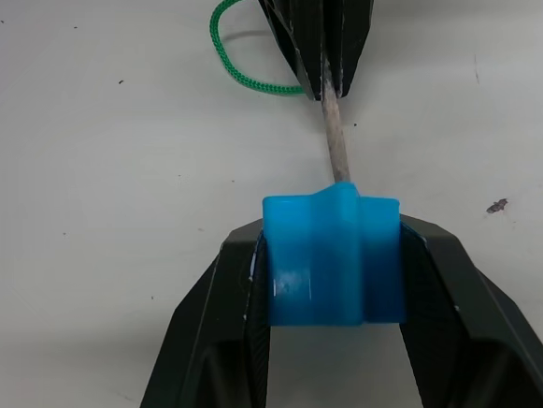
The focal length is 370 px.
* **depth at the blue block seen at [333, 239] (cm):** 7.6
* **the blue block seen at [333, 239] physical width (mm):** 29
